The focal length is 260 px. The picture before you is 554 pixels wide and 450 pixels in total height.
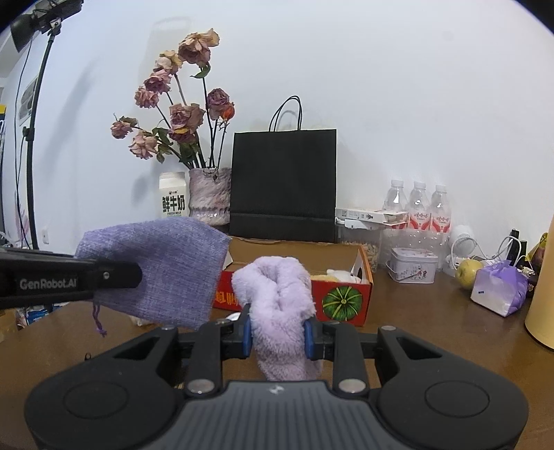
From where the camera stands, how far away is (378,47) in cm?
50.9

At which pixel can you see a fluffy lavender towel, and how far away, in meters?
(279, 308), 0.124 meters

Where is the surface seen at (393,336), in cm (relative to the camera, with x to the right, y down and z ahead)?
(4.1, 3.1, 8.1)

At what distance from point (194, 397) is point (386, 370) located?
59 millimetres

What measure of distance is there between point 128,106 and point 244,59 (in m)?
0.482

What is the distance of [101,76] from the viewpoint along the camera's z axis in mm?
735

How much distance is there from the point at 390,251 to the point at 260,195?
1.120 feet

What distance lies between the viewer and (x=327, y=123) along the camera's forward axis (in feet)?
2.009

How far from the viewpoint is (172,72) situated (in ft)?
1.604

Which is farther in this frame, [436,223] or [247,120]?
[247,120]

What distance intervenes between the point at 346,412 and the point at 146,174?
3.052ft

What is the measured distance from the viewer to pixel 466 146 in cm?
51.8

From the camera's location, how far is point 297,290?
130mm

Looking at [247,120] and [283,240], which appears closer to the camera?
[283,240]

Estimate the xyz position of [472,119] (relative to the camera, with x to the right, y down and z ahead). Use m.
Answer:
(0.541, -0.362, 0.490)

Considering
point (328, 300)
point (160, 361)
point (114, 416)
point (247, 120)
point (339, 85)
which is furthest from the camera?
point (247, 120)

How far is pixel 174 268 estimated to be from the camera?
207 millimetres

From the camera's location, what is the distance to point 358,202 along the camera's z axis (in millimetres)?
646
